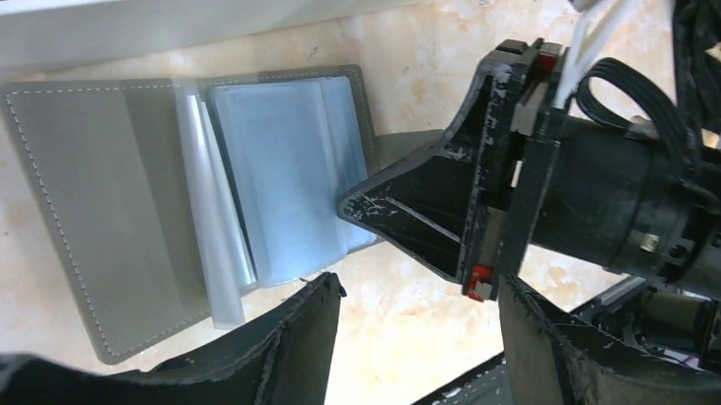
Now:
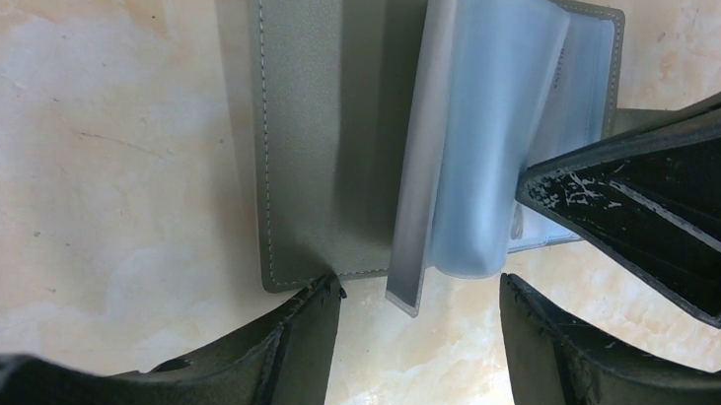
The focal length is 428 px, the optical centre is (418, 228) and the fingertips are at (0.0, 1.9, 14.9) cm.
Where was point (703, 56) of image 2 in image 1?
[452, 76]
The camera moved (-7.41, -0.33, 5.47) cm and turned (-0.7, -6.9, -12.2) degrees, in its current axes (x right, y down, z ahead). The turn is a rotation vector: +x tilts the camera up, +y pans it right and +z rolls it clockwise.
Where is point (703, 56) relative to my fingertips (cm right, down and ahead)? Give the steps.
Same point in image 1: (452, 76)
Lens distortion: small
Corrected for the turn = (452, 76) rotated by (0.7, 6.9, 12.2) degrees = (538, 83)
Shift in x = 538 − 703 = -165 px
Pixels from centre = 538 − 418 = 120 px
Depth = (focal length × move right − pixels from centre × move ahead) ÷ shift = (428 × (-7.41) − 120 × 5.47) ÷ (-165) = (-3171.48 − 656.4) ÷ (-165) = -3827.88 ÷ (-165) = 23.2 cm
Right of the camera ≈ 15.7 cm
Down from the camera ≈ -9.5 cm
Offset = (right, down, depth) − fingertips = (15.7, -9.5, 23.2) − (0.0, 1.9, 14.9) = (15.7, -11.4, 8.3) cm
Is that point where the fingertips would close? no
